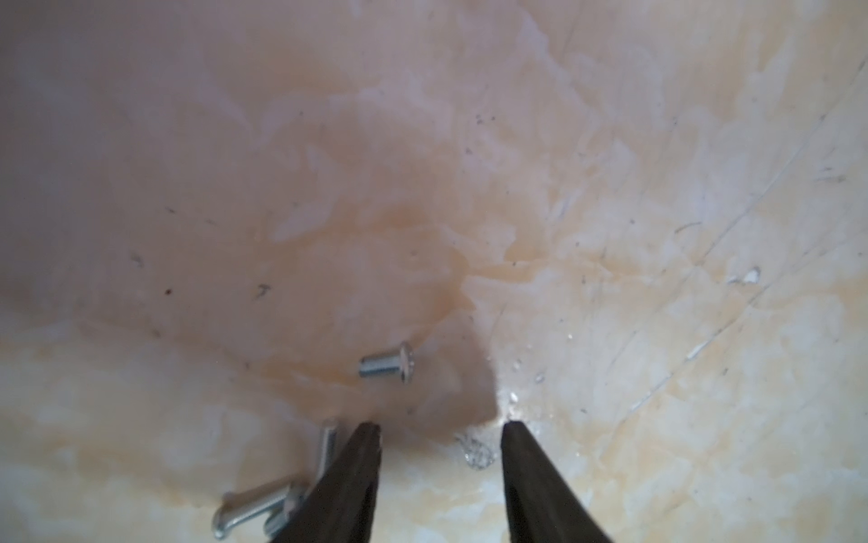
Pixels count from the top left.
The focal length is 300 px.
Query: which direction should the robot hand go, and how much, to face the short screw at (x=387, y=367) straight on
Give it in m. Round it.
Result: left 0.02 / up 0.02
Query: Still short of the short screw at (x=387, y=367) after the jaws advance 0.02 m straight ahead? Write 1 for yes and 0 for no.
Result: 0
